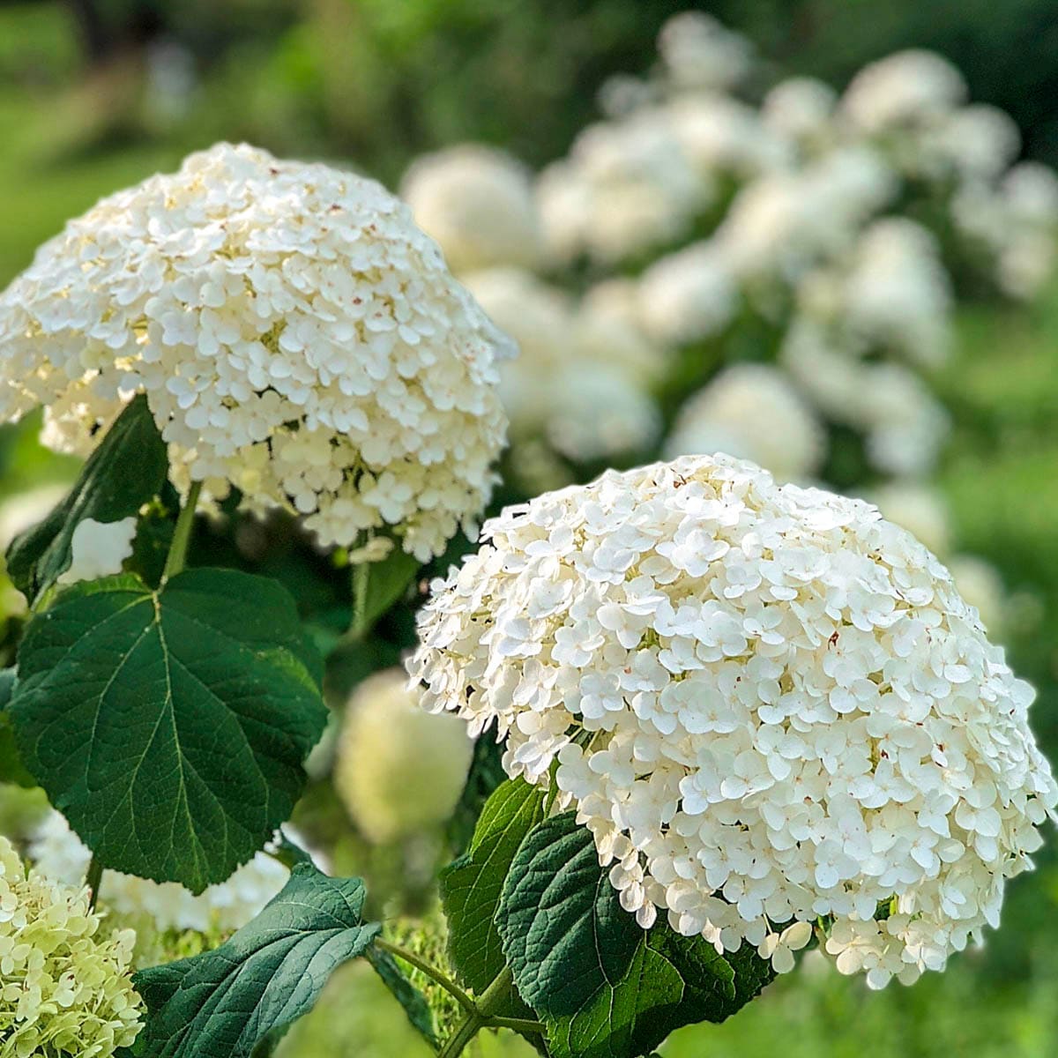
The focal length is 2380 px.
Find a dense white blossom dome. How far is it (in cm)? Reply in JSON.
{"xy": [154, 894], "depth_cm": 97.3}
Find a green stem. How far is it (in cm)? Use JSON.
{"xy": [429, 973], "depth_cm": 80.2}
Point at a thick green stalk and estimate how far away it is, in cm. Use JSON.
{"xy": [182, 533], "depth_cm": 92.2}
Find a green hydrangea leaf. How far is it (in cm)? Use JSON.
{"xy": [168, 718], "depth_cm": 86.0}
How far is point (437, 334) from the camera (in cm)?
90.2
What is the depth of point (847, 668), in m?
0.748
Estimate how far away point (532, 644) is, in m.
0.757
